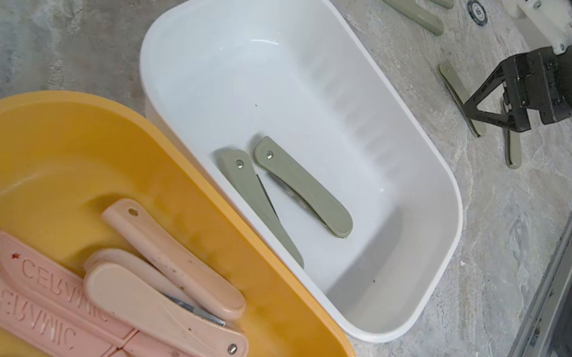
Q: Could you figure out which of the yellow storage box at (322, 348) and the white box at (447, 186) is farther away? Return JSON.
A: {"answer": "white box"}
